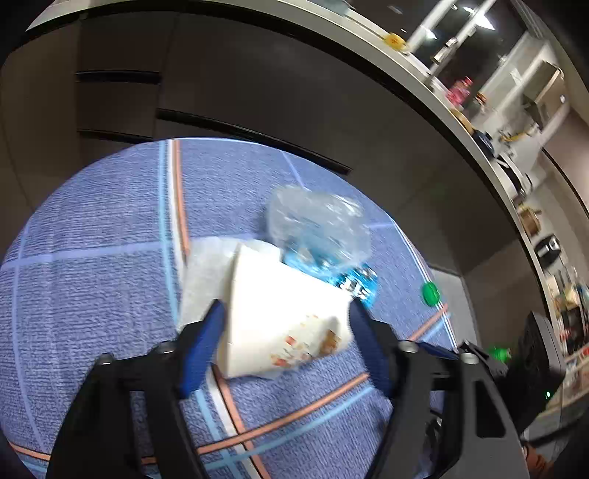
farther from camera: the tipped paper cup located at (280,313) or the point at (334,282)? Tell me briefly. The point at (334,282) is further.
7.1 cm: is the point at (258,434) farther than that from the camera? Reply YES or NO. YES.
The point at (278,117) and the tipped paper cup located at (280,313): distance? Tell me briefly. 62.1 cm or so.
